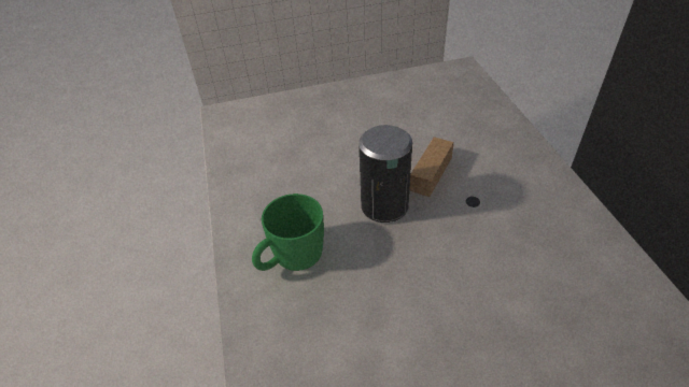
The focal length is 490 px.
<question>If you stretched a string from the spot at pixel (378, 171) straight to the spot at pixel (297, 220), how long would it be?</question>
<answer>130 mm.</answer>
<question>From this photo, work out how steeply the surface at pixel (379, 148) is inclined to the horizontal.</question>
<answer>1 deg.</answer>
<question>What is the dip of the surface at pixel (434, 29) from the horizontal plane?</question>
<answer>90 deg.</answer>
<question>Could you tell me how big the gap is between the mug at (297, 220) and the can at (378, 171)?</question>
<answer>67 mm.</answer>
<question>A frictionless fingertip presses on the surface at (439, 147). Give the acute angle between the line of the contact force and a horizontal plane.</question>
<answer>90 deg.</answer>
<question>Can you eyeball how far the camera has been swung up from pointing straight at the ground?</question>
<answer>45 deg.</answer>
